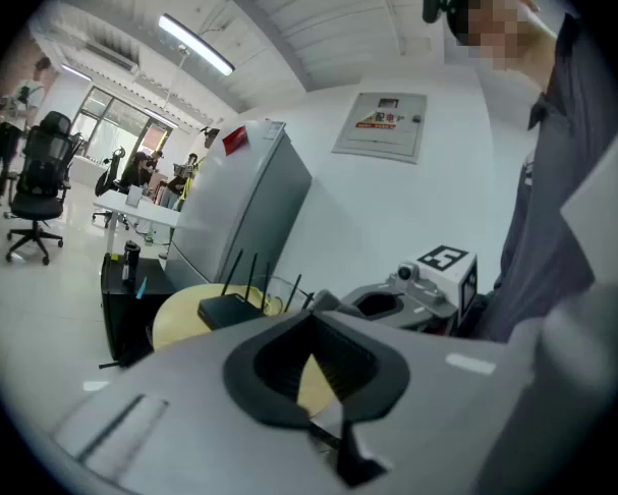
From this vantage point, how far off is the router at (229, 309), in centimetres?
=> Seen from the camera, the router at (229, 309) lies at a depth of 42.5 cm.
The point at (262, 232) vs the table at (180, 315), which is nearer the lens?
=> Weighing the point at (262, 232) against the table at (180, 315) for camera distance, the nearer is the table at (180, 315).
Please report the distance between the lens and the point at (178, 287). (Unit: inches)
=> The estimated depth of the point at (178, 287) from the camera is 27.5 in.
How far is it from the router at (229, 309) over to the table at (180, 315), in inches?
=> The router at (229, 309) and the table at (180, 315) are 5.7 in apart.
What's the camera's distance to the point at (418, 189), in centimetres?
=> The distance between the lens and the point at (418, 189) is 54.5 cm.
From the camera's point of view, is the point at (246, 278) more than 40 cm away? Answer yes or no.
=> yes
